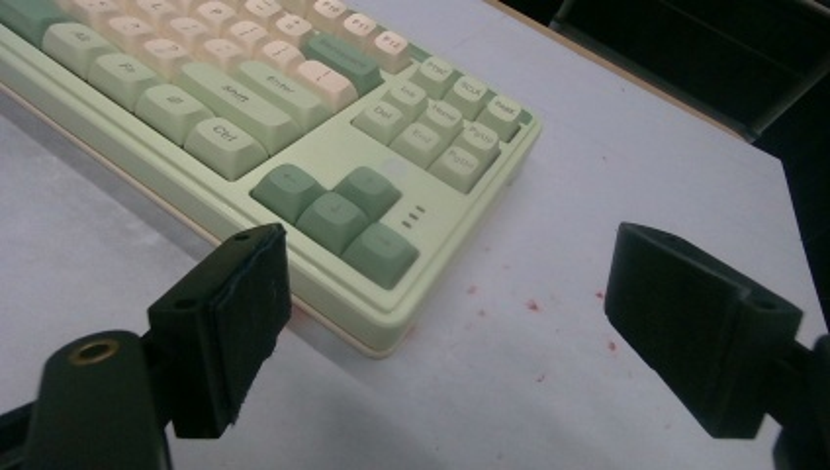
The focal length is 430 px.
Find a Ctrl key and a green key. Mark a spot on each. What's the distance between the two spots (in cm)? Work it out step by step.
Ctrl key: at (220, 143), depth ≈ 14.2 cm
Green key: at (382, 255), depth ≈ 13.3 cm
Gap across the image ≈ 6.6 cm
Depth gap = 14.2 - 13.3 = 0.9 cm
Straight-line distance = √(gap across the image² + depth gap²) = √(6.6² + 0.9²) = 6.7 cm
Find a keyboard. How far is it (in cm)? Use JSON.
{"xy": [275, 112], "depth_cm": 16.0}
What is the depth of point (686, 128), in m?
0.37
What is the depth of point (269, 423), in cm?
12.0
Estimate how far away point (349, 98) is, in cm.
18.5
